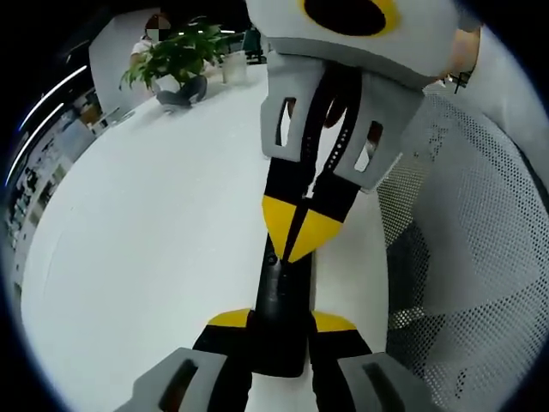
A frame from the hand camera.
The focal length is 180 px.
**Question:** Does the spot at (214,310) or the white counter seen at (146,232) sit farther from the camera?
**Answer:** white counter seen at (146,232)

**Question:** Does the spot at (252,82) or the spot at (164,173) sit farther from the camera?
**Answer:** spot at (252,82)

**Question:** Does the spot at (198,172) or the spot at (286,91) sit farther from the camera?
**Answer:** spot at (198,172)

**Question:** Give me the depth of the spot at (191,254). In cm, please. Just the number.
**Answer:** 15.0

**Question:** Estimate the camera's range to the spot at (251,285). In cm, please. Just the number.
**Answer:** 13.7

